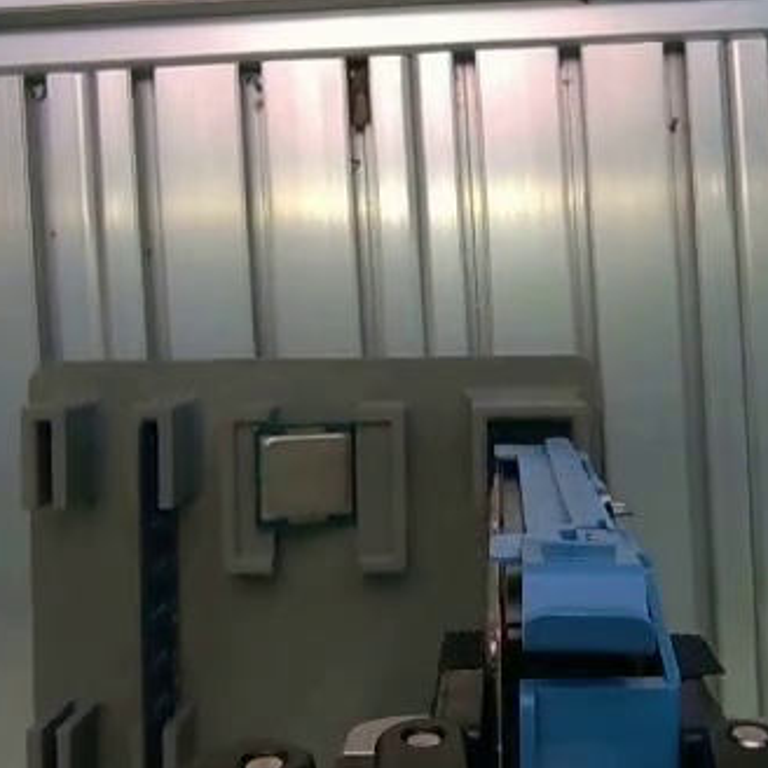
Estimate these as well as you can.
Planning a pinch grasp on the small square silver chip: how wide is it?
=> approx. 33 millimetres
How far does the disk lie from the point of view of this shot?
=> approx. 146 millimetres
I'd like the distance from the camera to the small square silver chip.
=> approx. 331 millimetres
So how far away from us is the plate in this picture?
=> approx. 336 millimetres
